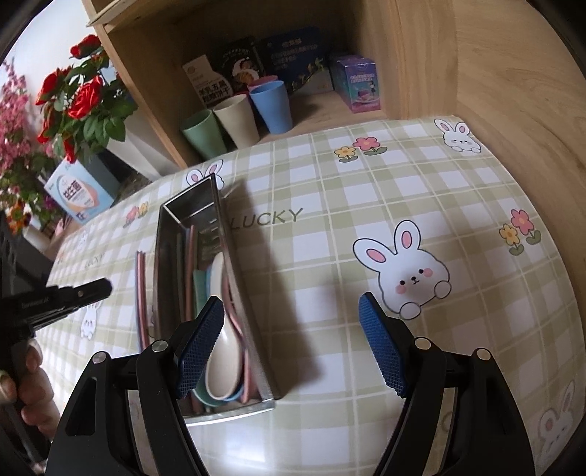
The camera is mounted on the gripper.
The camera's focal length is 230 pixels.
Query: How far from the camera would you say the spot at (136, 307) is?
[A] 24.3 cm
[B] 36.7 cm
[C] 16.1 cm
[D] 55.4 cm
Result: [A]
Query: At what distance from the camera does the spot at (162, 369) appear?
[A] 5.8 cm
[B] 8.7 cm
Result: [A]
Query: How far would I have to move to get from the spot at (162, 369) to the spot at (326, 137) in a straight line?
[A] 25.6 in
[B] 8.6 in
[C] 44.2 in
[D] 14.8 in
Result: [D]
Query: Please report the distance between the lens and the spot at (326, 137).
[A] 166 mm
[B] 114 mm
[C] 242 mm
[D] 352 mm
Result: [D]
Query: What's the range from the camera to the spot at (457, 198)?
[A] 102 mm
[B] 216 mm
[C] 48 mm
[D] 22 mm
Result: [B]
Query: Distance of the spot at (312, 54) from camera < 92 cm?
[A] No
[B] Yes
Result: [B]
